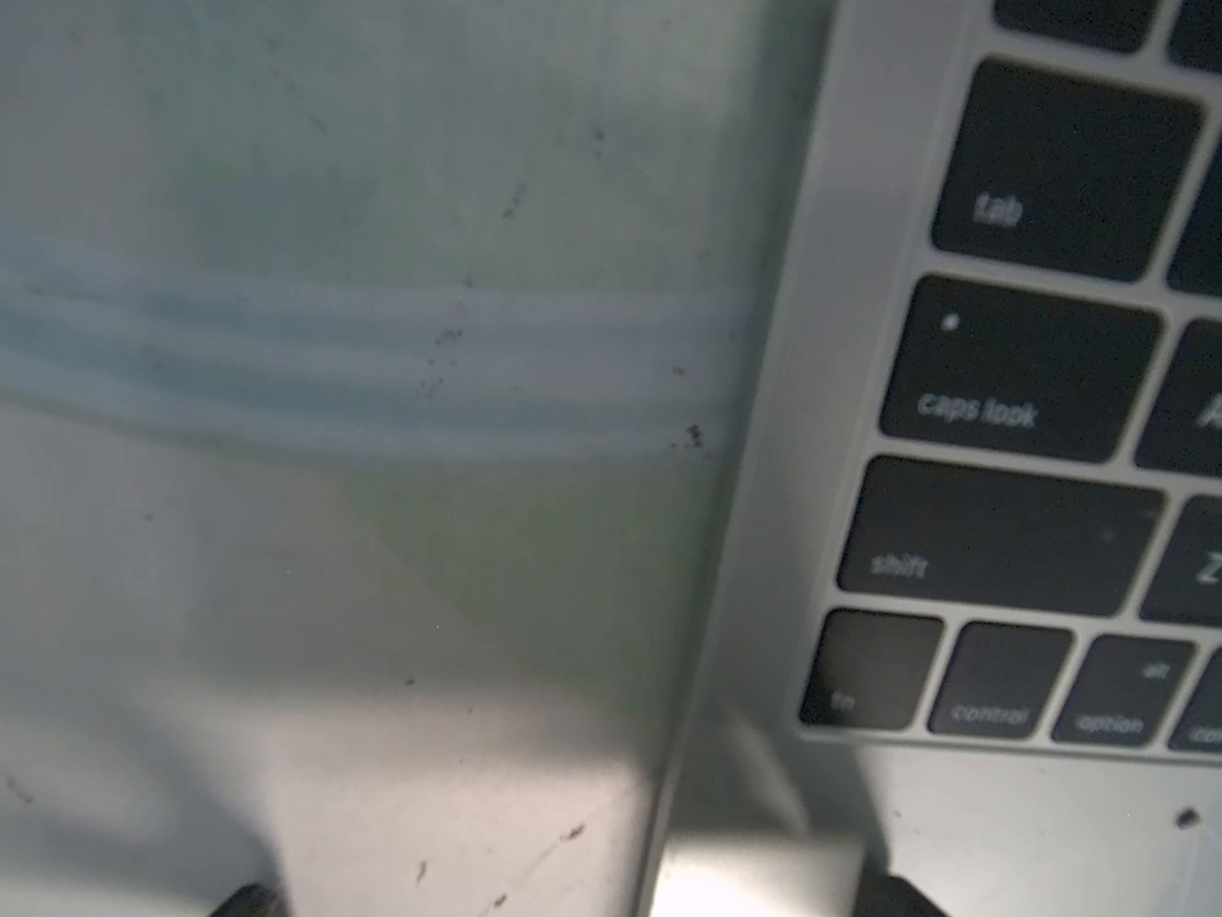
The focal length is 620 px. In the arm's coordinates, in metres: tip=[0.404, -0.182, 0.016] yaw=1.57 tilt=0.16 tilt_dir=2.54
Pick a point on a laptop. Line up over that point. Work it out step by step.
Laptop: at (1091, 667)
Where the gripper would land: (570, 884)
Gap right in the picture: about 0.073 m
Gap up in the picture: about 0.035 m
Picture right, in the arm's axes = (cos(yaw), sin(yaw)) = (cos(1.57), sin(1.57)) = (0.001, 1.000)
Picture up, in the arm's axes = (-sin(yaw), cos(yaw)) = (-1.000, 0.001)
Move = gap right * picture right + gap up * picture up = 0.073 * (0.001, 1.000) + 0.035 * (-1.000, 0.001) = (-0.035, 0.073) m
New position = tip + move = (0.404, -0.182) + (-0.035, 0.073) = (0.369, -0.109) m
Distance to move = sqrt((-0.035)^2 + 0.073^2) = 0.081 m
Lined up before moving (within 0.02 m)? 0.081 >= 0.02, so no
